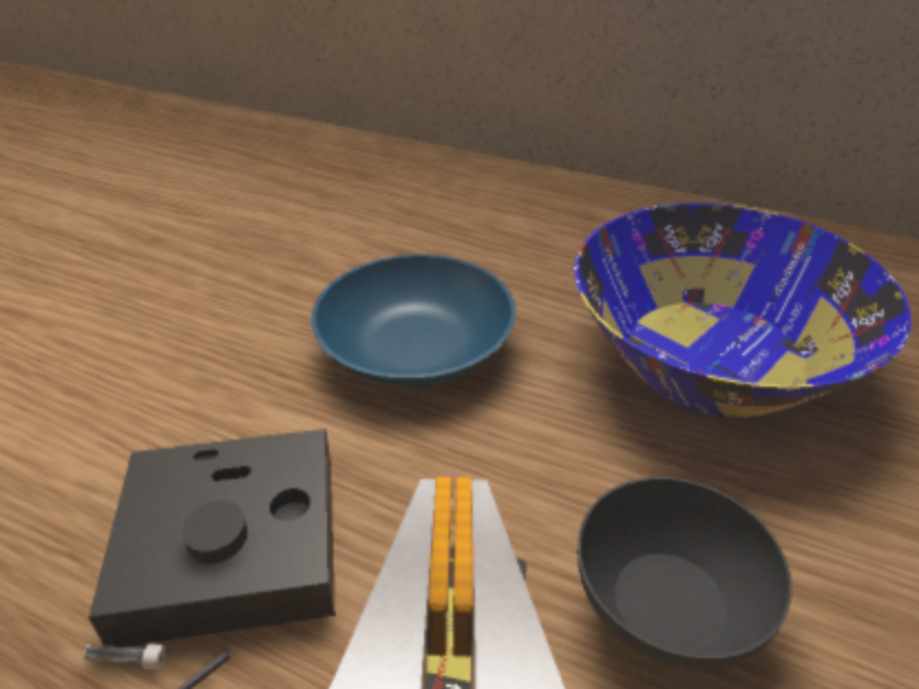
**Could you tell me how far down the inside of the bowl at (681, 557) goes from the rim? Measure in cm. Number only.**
3.1

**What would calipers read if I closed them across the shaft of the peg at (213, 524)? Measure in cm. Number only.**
2.7

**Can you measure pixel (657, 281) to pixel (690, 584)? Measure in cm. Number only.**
21.3

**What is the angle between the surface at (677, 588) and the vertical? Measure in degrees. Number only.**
90

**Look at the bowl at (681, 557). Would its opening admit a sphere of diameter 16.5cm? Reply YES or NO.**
NO

